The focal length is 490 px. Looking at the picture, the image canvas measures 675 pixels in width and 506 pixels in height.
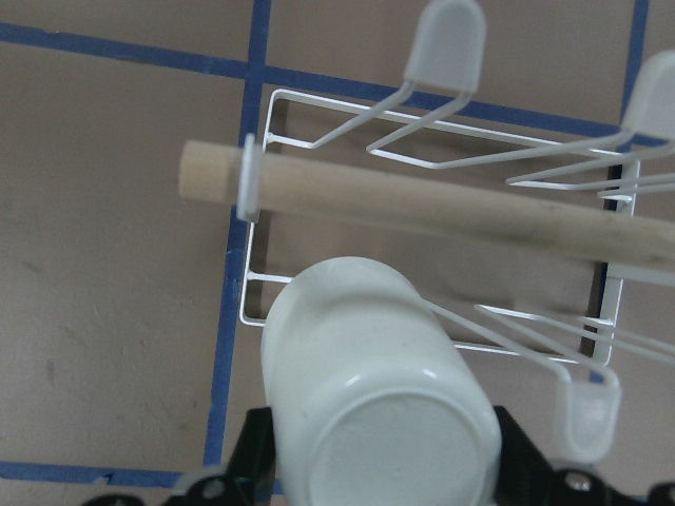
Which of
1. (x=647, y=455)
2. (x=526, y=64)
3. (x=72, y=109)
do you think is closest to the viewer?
(x=72, y=109)

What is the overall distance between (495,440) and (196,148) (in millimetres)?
106

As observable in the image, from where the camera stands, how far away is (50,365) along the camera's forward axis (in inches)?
10.71

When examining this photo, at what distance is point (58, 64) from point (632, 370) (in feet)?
1.285

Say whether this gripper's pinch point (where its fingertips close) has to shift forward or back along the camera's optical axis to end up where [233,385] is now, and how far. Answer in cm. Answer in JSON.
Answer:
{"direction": "forward", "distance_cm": 12.6}

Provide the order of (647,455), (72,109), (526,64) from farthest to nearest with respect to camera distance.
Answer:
(647,455) → (526,64) → (72,109)

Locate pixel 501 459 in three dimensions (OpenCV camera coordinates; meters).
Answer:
(0.044, 0.056, 0.133)

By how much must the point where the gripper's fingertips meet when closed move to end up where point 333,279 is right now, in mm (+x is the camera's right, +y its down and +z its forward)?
(-14, -48, 9)

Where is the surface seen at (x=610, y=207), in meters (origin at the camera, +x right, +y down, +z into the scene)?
(0.172, -0.029, 0.312)

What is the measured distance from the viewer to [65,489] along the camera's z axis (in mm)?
276

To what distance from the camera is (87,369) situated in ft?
0.902

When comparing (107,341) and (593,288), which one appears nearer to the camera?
(107,341)

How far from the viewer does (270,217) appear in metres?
0.284

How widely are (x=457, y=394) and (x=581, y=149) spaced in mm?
237

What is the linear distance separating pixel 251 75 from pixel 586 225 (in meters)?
0.215

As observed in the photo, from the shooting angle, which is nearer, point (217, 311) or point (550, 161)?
point (217, 311)

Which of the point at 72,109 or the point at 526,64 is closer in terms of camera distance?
the point at 72,109

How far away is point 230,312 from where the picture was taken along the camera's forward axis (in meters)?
0.284

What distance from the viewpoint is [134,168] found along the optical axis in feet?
0.898

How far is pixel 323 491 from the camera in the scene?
12.4 centimetres

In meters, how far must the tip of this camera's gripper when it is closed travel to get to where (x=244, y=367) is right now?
0.143

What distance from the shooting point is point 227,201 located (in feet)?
0.376

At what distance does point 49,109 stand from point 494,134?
253mm

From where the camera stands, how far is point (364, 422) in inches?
4.77

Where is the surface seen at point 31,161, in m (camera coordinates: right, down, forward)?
(-0.168, -0.050, 0.266)

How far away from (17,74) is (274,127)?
140 millimetres

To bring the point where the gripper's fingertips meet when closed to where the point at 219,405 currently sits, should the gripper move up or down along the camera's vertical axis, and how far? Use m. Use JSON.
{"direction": "down", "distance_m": 0.031}
